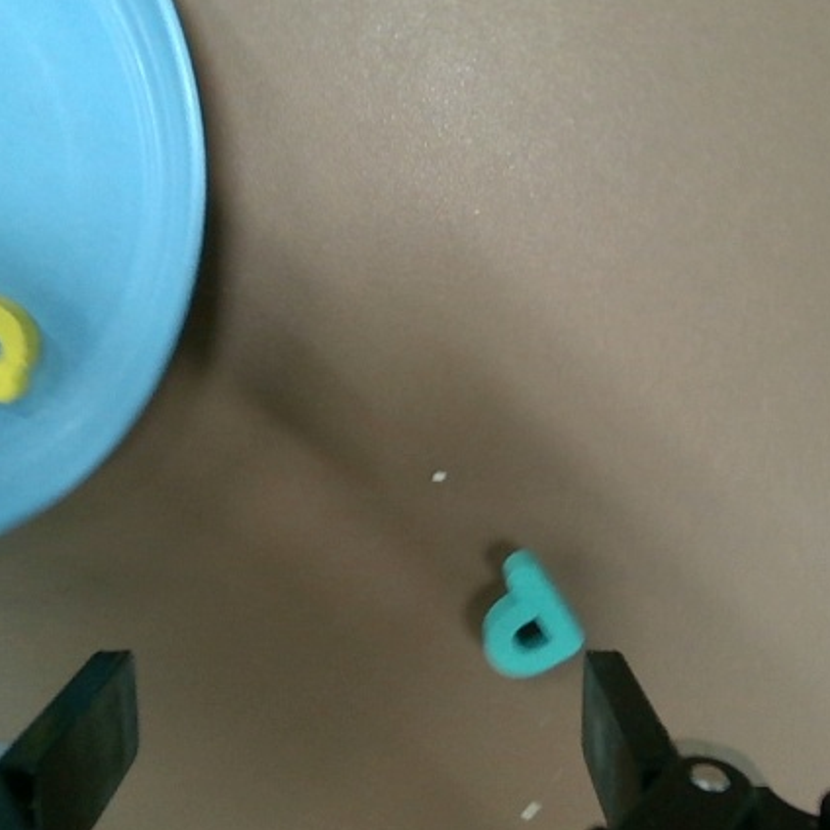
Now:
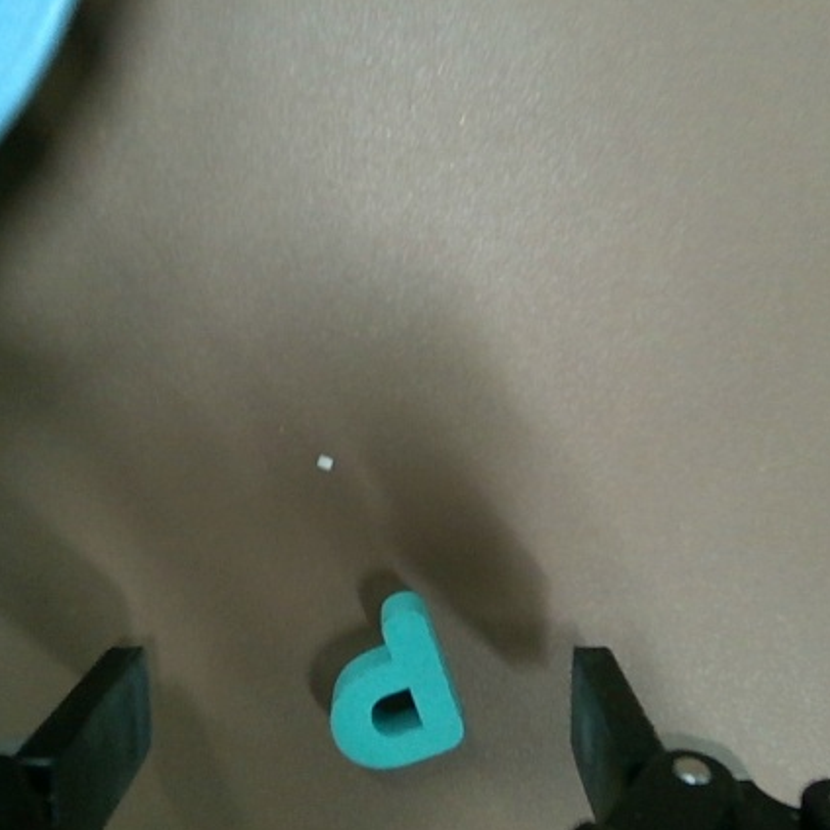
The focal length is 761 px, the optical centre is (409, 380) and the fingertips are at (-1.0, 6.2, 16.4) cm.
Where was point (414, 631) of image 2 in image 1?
[530, 578]
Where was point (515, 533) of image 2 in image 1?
[603, 490]
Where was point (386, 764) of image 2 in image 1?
[531, 672]
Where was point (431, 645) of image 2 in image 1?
[545, 584]
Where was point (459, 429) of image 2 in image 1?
[534, 428]
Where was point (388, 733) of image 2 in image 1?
[528, 651]
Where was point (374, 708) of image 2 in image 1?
[514, 637]
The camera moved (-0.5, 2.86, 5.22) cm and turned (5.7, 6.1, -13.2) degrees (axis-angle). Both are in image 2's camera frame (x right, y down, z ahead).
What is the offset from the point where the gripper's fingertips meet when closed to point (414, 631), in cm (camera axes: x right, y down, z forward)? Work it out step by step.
Same point in image 1: (530, 578)
Lens distortion: small
Corrected for the turn = (530, 578) rotated by (-5.7, -6.1, 13.2) degrees = (393, 673)
Shift in y = 673 - 631 = 42 px
Pixels from centre = 673 - 380 = 293 px
Depth = (focal length * move down - pixels from centre * move ahead) / shift = (761 * 2.86 - 293 * 5.22) / 42 = (2176.46 - 1529.46) / 42 = 647 / 42 = 15.4 cm
Right of the camera = (x - centre x) * depth / focal length = (414 - 409) * 15.4 / 761 = 0.1 cm
Down from the camera = (y - centre y) * depth / focal length = (631 - 380) * 15.4 / 761 = 5.1 cm
From the fingertips = (right, down, depth) - fingertips = (0.1, 5.1, 15.4) - (-1.0, 6.2, 16.4) = (1.1, -1.1, -1.0) cm
Between the fingers? maybe
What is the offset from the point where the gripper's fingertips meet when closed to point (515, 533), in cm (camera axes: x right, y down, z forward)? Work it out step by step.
Same point in image 1: (603, 490)
Lens distortion: small
Corrected for the turn = (603, 490) rotated by (-5.7, -6.1, 13.2) degrees = (484, 598)
Shift in y = 598 - 533 = 65 px
Pixels from centre = 598 - 380 = 218 px
Depth = (focal length * move down - pixels from centre * move ahead) / shift = (761 * 2.86 - 218 * 5.22) / 65 = (2176.46 - 1137.96) / 65 = 1038.5 / 65 = 16.0 cm
Right of the camera = (x - centre x) * depth / focal length = (515 - 409) * 16.0 / 761 = 2.2 cm
Down from the camera = (y - centre y) * depth / focal length = (533 - 380) * 16.0 / 761 = 3.2 cm
From the fingertips = (right, down, depth) - fingertips = (2.2, 3.2, 16.0) - (-1.0, 6.2, 16.4) = (3.2, -3.0, -0.4) cm
Between the fingers? no
